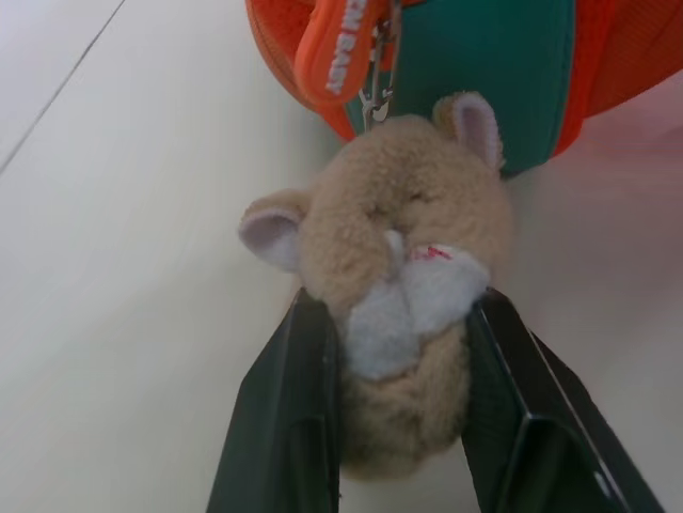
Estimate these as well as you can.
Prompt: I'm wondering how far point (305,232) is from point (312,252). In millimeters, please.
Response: approx. 5 mm

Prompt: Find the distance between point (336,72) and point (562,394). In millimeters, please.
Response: approx. 61 mm

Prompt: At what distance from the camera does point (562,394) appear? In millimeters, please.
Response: approx. 61 mm

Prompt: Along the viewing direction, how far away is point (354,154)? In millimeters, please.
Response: approx. 84 mm

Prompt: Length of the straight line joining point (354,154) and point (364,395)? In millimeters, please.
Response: approx. 46 mm

